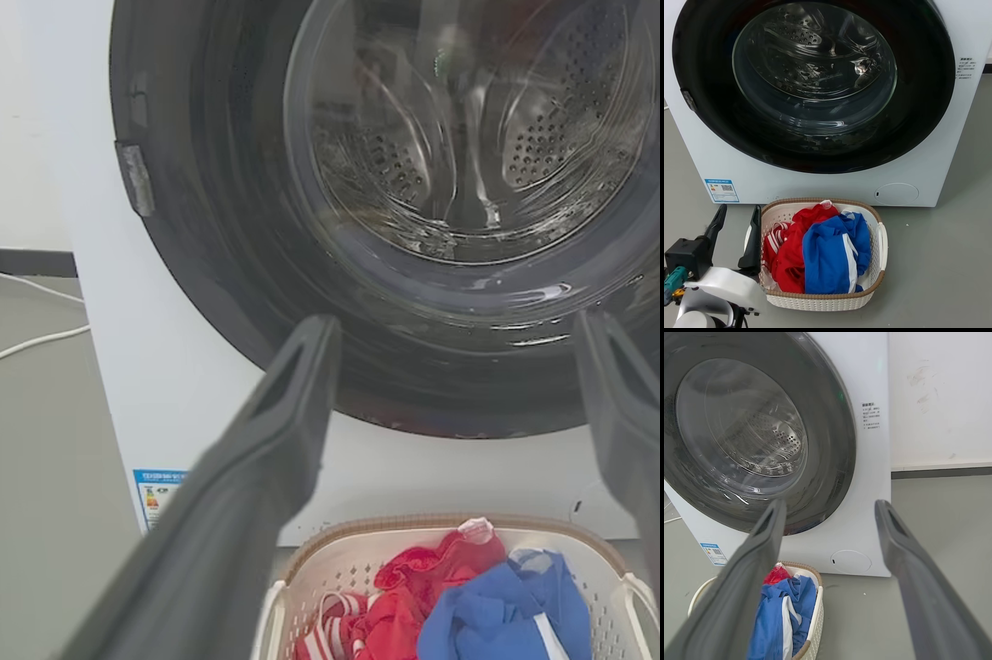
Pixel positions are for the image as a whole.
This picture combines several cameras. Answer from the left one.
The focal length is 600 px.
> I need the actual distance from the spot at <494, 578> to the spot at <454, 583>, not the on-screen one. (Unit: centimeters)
about 3.6 cm
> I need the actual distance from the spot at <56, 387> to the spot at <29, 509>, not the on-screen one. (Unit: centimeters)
about 22.5 cm
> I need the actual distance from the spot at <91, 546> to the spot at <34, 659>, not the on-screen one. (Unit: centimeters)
about 12.5 cm
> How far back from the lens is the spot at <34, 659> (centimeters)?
about 64.0 cm
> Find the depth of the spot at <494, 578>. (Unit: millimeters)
about 521 mm
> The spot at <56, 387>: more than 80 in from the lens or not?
no
